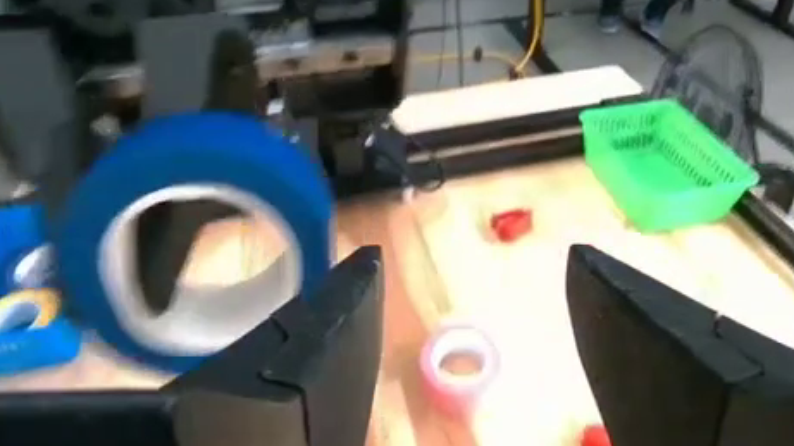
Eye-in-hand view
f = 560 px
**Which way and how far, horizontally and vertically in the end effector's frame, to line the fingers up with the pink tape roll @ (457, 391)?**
0.8 centimeters right and 22.5 centimeters down.

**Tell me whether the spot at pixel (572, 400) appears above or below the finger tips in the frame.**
Below.

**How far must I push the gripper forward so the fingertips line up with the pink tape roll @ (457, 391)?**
21.4 centimeters.

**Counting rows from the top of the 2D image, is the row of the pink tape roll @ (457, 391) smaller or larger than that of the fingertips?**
Larger.

